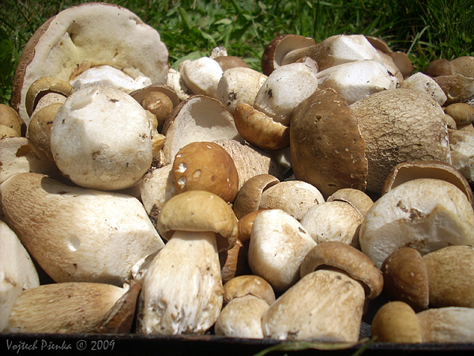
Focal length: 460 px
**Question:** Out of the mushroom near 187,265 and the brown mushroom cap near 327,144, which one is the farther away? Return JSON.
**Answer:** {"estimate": "brown mushroom cap"}

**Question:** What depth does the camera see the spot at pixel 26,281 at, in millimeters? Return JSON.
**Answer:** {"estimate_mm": 326}

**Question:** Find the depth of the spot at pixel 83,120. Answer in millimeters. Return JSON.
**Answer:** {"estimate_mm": 328}

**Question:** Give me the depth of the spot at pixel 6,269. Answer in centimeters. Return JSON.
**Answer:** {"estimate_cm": 31.2}

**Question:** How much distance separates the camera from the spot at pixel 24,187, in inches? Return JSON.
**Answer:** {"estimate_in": 13.7}

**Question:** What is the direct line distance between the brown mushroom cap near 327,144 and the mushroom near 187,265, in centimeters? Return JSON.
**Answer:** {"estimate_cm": 15.6}

